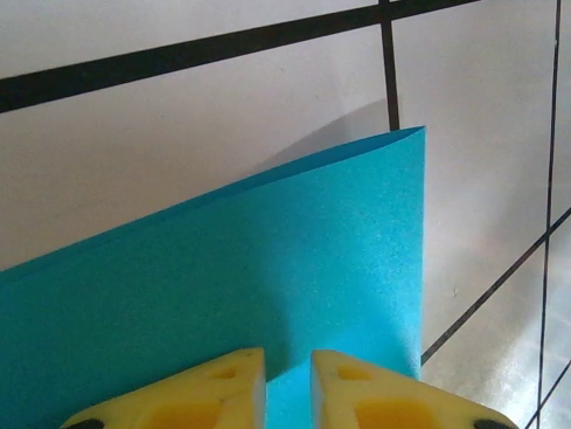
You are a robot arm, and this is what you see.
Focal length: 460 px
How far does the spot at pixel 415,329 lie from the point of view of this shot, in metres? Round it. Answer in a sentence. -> It's roughly 0.13 m from the lens.
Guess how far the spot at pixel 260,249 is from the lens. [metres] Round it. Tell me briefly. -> Around 0.09 m.
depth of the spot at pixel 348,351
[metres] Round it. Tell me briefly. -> 0.11 m.
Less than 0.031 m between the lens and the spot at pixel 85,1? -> no
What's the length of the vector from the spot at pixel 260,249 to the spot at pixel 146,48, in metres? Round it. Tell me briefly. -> Looks like 0.04 m.
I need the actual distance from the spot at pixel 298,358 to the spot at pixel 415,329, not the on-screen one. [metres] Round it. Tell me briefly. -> About 0.04 m.
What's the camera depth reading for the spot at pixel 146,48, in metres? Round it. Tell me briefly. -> 0.07 m or so.
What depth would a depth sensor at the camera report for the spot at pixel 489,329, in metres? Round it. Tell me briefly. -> 0.17 m or so.
